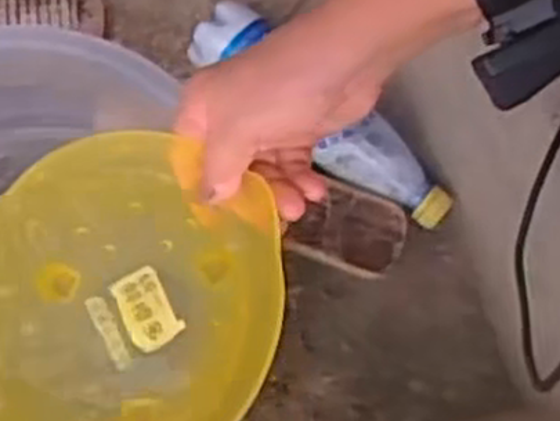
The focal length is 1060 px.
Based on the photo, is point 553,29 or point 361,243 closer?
point 553,29

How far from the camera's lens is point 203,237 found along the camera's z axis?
1.914 feet

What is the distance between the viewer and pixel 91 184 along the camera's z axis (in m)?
0.575

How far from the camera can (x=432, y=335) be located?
81.4cm

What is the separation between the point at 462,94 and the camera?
2.478 ft

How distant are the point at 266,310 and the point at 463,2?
0.179 metres

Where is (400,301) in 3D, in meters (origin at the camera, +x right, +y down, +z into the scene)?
(0.092, 0.070, 0.820)

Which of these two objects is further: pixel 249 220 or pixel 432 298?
pixel 432 298

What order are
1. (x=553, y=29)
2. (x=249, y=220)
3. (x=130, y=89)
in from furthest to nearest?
(x=130, y=89)
(x=249, y=220)
(x=553, y=29)

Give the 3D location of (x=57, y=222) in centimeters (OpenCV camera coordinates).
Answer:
(-12.3, 0.6, 57.9)

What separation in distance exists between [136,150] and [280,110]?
0.321 feet

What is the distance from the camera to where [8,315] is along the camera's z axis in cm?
56.8

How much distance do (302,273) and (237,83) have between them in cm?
32.5

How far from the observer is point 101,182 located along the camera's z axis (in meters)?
0.575

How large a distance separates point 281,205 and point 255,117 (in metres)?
0.051

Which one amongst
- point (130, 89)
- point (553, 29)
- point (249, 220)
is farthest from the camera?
point (130, 89)

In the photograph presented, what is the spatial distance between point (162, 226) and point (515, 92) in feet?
0.660

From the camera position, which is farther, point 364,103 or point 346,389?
point 346,389

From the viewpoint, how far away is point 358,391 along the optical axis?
2.635 feet

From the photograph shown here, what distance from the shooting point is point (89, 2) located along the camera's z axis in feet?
2.804

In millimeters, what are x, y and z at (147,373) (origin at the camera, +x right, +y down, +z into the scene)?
(-72, 88, 571)

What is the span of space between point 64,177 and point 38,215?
25 millimetres

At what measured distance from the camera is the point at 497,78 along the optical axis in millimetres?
515
